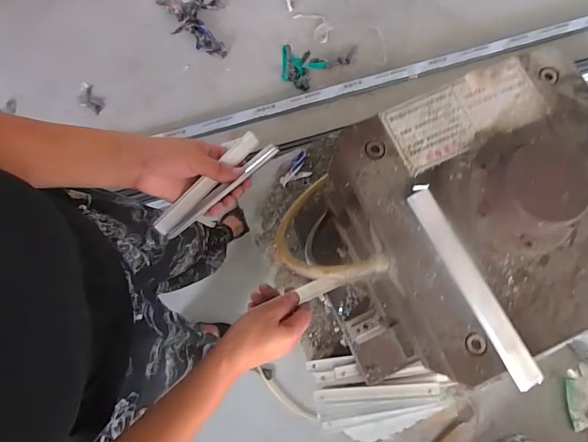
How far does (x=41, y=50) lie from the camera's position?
1.752 metres

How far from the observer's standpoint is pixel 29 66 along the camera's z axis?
172.2cm

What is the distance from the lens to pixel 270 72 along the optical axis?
163.0cm

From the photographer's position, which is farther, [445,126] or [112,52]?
[112,52]

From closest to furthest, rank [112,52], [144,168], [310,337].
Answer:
1. [144,168]
2. [310,337]
3. [112,52]

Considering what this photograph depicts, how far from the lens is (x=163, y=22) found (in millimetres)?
1669

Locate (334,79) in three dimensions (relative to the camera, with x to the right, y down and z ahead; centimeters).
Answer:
(15.9, -55.6, 159.5)

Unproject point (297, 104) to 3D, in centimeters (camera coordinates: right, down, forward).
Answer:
(1.2, -44.9, 156.4)

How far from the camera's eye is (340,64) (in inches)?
63.79

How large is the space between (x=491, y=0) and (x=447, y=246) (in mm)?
1812

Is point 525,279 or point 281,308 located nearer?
point 525,279

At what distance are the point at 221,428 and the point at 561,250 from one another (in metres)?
1.506

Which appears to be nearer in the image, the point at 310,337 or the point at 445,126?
the point at 445,126

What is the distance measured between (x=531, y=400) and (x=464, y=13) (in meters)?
1.528

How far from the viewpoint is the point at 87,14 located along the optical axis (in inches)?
68.57

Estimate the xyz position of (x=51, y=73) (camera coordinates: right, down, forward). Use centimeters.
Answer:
(-101.7, -61.8, 170.2)

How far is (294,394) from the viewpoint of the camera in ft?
4.519

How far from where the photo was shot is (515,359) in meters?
0.298

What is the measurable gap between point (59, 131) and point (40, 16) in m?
1.790

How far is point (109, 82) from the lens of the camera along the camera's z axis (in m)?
1.641

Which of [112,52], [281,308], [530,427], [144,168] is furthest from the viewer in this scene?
[112,52]

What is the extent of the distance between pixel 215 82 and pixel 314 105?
0.405 meters

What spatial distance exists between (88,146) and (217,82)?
1.276 m
